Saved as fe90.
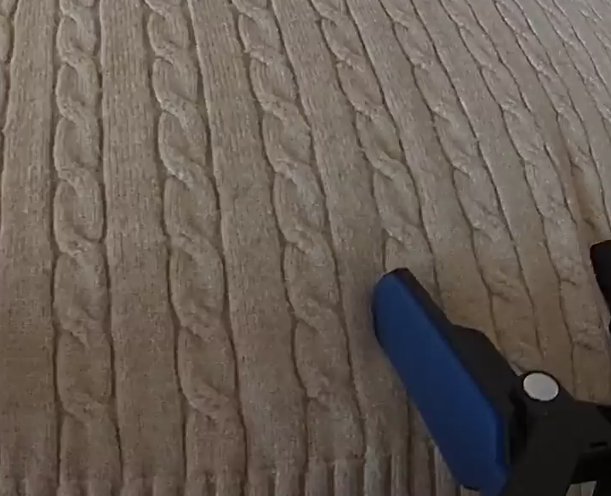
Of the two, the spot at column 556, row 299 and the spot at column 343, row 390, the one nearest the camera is the spot at column 343, row 390.
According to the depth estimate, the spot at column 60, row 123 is 0.119 m from the camera.
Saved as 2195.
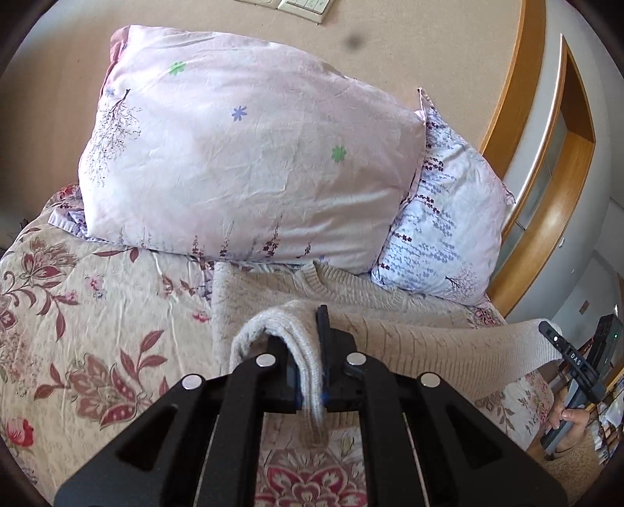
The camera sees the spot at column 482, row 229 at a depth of 0.463 m.
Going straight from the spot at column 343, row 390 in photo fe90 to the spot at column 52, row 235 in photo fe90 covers 0.074 m.
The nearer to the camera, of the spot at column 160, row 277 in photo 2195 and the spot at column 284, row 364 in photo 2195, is the spot at column 284, row 364 in photo 2195.
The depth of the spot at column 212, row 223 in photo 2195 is 0.275 m.
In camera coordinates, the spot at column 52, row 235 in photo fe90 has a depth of 0.109 m.
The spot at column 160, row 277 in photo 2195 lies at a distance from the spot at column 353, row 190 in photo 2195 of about 0.291 m.
